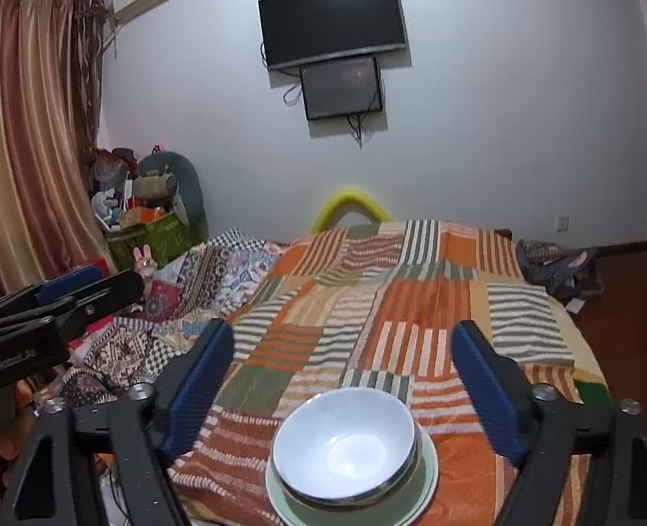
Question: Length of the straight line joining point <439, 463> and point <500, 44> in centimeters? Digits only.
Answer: 181.6

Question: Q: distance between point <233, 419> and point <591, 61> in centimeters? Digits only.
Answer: 221.9

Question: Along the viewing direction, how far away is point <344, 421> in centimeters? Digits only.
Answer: 34.6

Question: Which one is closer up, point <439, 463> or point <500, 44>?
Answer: point <439, 463>

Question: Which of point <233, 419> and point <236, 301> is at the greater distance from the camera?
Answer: point <236, 301>

